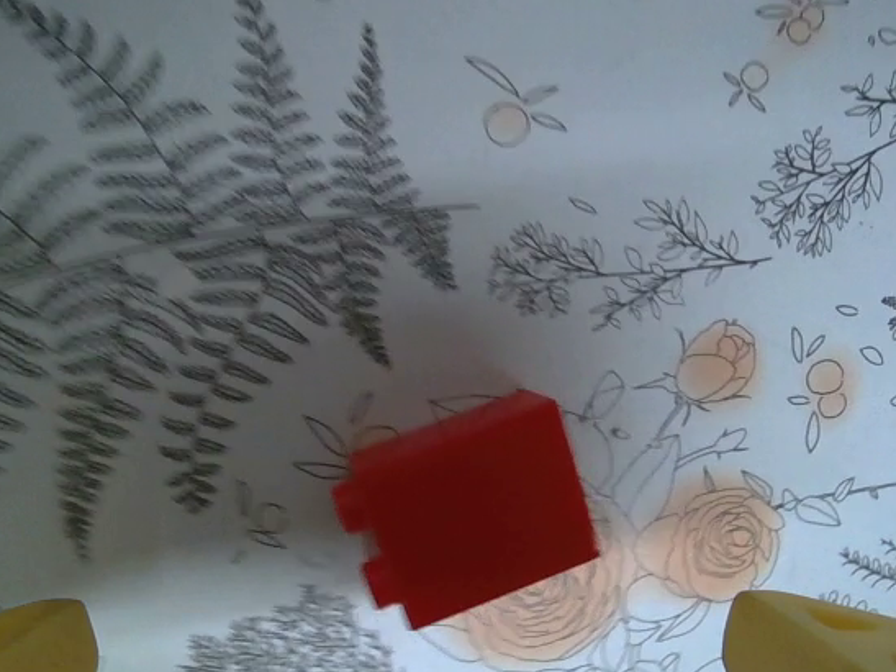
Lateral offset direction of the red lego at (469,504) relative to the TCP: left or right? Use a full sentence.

Aligning the TCP with the red lego at (469,504) requires a shift to the right.

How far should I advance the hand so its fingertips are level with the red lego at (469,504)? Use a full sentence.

Only counting the approach direction, the red lego at (469,504) is forward of the fingertip plane by 0.023 m.

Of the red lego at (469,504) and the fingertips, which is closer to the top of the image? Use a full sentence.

The red lego at (469,504) is nearer the top of the image than the fingertips.

